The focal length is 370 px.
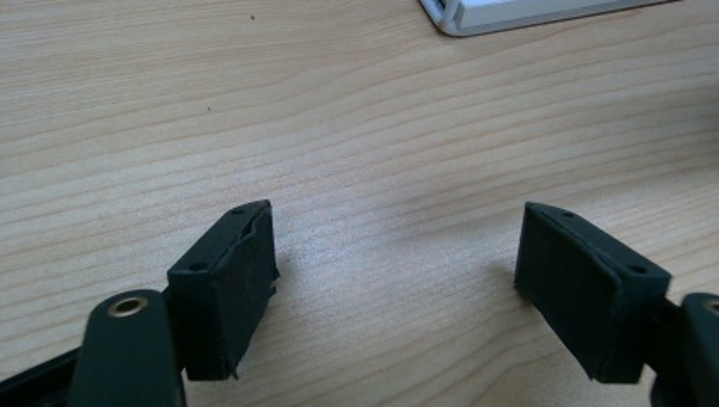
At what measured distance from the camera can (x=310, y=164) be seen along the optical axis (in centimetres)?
12.6

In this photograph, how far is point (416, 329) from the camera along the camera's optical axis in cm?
9.8

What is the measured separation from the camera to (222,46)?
15.6 centimetres

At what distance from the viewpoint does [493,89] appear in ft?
0.469

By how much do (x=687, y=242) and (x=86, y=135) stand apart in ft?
0.662

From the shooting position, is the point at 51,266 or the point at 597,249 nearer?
the point at 597,249

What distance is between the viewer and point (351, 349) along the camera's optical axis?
0.096 m

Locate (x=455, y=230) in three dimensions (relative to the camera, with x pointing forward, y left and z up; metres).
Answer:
(0.113, -0.029, -0.008)

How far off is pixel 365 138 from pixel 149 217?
0.075 metres

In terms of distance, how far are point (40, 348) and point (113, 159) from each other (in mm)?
61

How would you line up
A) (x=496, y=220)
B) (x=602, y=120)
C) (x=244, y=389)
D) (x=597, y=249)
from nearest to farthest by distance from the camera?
1. (x=597, y=249)
2. (x=244, y=389)
3. (x=496, y=220)
4. (x=602, y=120)

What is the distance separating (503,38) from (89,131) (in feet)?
0.550

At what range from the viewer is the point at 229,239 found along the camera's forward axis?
0.072 meters

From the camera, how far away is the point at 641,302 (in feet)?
0.205

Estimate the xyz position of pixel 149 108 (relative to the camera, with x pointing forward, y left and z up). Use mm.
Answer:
(139, 79, 36)

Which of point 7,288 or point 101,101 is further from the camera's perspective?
point 101,101

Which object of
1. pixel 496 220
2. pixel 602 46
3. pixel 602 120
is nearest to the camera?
pixel 496 220

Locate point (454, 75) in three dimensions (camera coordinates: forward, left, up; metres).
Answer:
(0.146, -0.037, 0.051)

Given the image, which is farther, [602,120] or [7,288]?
[602,120]

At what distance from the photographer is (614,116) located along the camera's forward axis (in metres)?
0.136

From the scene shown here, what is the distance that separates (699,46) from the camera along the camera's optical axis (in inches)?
6.10

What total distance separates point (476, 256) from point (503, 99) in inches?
2.62

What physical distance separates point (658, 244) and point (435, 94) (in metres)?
0.087
